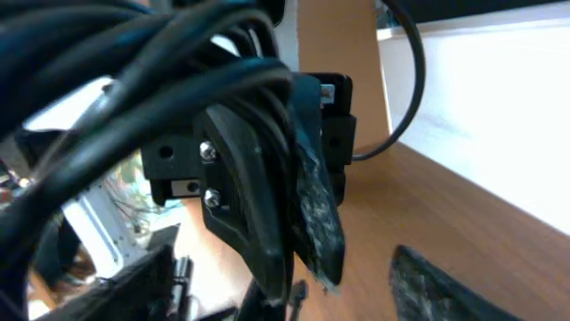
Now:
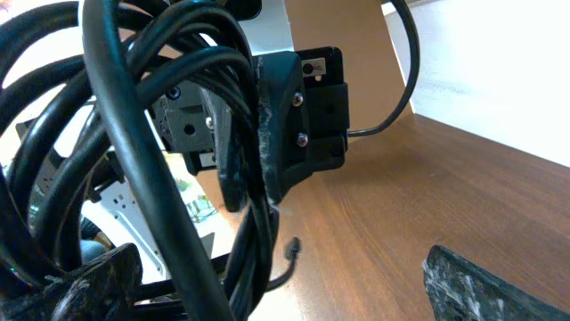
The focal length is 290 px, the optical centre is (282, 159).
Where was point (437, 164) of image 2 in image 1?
[408, 190]
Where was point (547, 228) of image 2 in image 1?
[498, 263]
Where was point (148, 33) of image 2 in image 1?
moved
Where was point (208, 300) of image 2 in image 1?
on the gripper
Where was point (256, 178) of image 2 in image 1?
moved
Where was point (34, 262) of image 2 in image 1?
moved
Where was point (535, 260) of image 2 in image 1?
[485, 292]
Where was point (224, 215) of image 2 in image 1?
[194, 211]
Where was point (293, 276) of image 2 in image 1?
hidden
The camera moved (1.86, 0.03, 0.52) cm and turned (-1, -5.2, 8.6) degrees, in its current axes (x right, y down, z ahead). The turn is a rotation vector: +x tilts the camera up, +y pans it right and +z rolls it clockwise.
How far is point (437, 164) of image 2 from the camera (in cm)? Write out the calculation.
Match in image 1: (408, 190)
Lens distortion: small
Without the rotation = (408, 190) rotated by (1, 5.2, -8.6) degrees = (443, 164)
Parallax in x = 443 − 437 = 6 px, too small to triangulate
Depth ≈ 73.7 cm
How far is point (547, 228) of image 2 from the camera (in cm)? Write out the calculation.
Match in image 1: (498, 263)
Lens distortion: small
Without the rotation = (498, 263) rotated by (1, 5.2, -8.6) degrees = (555, 227)
Parallax in x = 555 − 547 = 8 px, too small to triangulate
Depth ≈ 46.9 cm
